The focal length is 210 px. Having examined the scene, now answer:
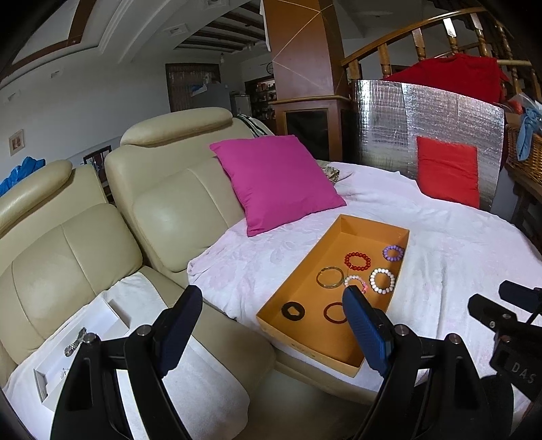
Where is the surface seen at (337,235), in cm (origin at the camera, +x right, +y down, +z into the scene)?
(18.5, 0.9, 55.8)

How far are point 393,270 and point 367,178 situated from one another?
544 mm

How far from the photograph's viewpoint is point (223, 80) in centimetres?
428.3

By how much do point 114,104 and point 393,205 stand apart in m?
4.413

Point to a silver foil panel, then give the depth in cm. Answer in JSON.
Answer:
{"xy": [423, 125], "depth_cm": 84.8}

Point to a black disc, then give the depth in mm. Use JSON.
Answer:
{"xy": [293, 310], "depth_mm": 392}

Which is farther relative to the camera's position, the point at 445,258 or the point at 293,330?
the point at 445,258

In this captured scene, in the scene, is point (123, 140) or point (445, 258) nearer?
point (445, 258)

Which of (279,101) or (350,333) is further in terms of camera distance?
(279,101)

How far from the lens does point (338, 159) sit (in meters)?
1.124

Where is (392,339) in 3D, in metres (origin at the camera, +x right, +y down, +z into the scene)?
(0.049, 0.043, 0.065)

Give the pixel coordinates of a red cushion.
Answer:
[447, 171]

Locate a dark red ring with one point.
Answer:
[334,312]

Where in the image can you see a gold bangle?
[329,277]

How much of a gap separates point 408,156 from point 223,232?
1163 millimetres

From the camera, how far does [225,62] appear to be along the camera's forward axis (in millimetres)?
4060

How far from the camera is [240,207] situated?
71.1 cm

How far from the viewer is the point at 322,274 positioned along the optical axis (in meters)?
0.460

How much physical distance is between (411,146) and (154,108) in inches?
175.45

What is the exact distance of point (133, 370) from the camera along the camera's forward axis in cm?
4.8

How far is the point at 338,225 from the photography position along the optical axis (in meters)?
0.553

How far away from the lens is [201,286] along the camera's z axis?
0.536m

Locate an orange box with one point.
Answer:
[271,318]
